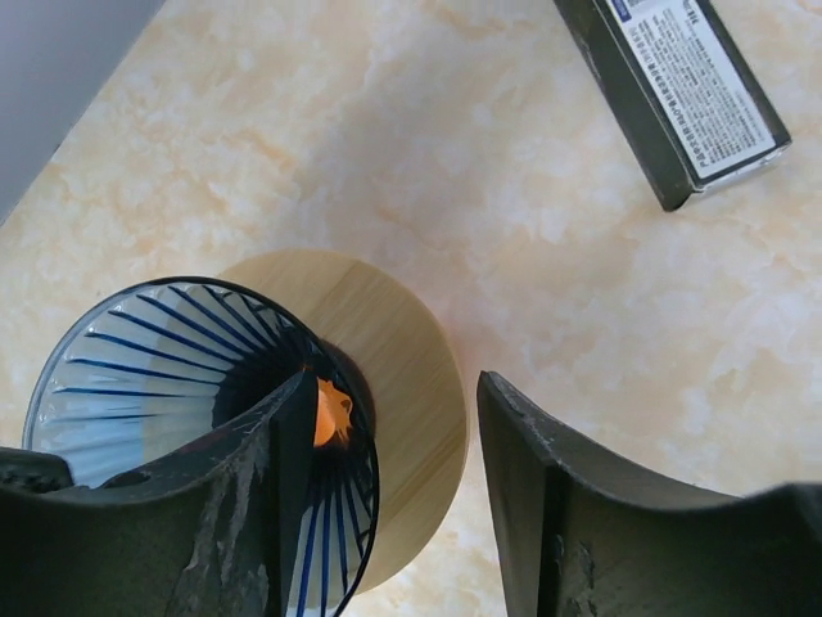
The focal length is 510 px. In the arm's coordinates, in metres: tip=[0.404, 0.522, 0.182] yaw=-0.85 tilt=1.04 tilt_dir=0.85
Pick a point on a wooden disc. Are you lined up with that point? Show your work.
Wooden disc: at (355, 307)
Going straight down, the gripper lands at: (408, 381)
Error right in the image ≈ -0.018 m
Error up in the image ≈ 0.024 m
Image right, in the arm's axes = (cos(yaw), sin(yaw)) = (cos(-0.85), sin(-0.85)) = (0.660, -0.751)
Image up, in the arm's axes = (-sin(yaw), cos(yaw)) = (0.751, 0.660)
Move = error right · image right + error up · image up = -0.018 · (0.660, -0.751) + 0.024 · (0.751, 0.660) = (0.006, 0.029) m
Target = tip + move = (0.404, 0.522) + (0.006, 0.029) = (0.410, 0.551) m
Length of the move = √(0.006² + 0.029²) = 0.030 m
Lined up (within 0.02 m)? 0.030 ≥ 0.02, so no
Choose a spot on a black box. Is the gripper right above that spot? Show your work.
Black box: at (698, 118)
Going straight down, the gripper lands at: (408, 381)
Error right in the image ≈ 0.126 m
Error up in the image ≈ 0.129 m
Image right, in the arm's axes = (cos(yaw), sin(yaw)) = (cos(-0.85), sin(-0.85)) = (0.660, -0.751)
Image up, in the arm's axes = (-sin(yaw), cos(yaw)) = (0.751, 0.660)
Move = error right · image right + error up · image up = 0.126 · (0.660, -0.751) + 0.129 · (0.751, 0.660) = (0.180, -0.009) m
Target = tip + move = (0.404, 0.522) + (0.180, -0.009) = (0.584, 0.513) m
Length of the move = √(0.180² + (-0.009)²) = 0.180 m
Lined up (within 0.02 m)? 0.180 ≥ 0.02, so no
